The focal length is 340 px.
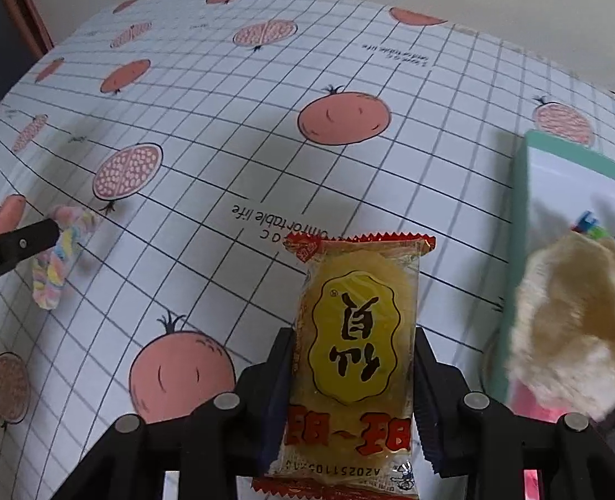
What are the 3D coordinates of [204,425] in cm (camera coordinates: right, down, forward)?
(-2.5, 4.0, 6.9)

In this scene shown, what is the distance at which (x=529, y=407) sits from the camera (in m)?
0.13

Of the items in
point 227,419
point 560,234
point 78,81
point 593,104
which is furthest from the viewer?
point 78,81

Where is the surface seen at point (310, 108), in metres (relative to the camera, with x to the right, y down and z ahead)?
(0.000, -0.112, 0.256)

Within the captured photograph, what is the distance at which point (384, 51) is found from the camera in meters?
0.29

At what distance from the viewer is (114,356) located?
0.608 ft

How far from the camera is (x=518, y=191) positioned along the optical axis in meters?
0.18

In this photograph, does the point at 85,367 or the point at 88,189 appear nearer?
the point at 85,367

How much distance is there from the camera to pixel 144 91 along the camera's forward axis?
1.007 ft

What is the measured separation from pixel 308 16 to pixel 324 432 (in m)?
0.41

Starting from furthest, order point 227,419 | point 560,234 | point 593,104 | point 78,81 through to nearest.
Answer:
point 78,81, point 593,104, point 560,234, point 227,419

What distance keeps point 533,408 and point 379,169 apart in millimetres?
175

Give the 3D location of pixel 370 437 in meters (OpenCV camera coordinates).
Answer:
(0.017, 0.055, 0.088)

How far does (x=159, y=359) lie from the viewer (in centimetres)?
18.2

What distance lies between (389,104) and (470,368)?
20.4cm

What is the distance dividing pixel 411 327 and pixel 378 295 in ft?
0.05

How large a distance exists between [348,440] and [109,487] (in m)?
0.07

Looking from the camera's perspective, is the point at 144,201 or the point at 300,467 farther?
the point at 144,201

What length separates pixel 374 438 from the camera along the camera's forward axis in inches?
3.45

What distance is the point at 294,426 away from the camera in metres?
0.09

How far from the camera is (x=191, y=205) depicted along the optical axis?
227mm

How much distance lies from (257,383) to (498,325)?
143 millimetres

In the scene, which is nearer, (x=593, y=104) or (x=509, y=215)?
(x=509, y=215)
